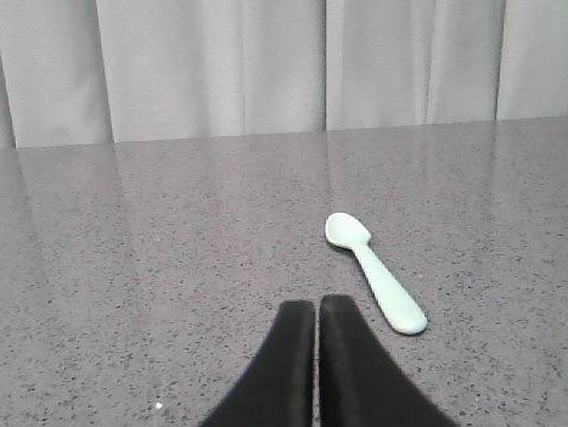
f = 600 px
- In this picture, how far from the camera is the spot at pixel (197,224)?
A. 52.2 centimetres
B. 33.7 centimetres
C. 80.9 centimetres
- A. 52.2 centimetres
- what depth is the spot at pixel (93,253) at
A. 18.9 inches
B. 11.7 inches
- A. 18.9 inches
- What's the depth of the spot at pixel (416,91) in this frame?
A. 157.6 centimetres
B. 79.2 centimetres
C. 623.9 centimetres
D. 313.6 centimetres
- B. 79.2 centimetres
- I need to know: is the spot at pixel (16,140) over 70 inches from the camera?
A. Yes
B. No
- B. No
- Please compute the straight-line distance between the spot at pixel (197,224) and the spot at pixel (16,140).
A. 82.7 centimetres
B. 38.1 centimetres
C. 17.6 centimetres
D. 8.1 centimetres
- B. 38.1 centimetres
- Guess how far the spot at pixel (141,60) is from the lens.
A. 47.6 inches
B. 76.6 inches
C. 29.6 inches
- C. 29.6 inches
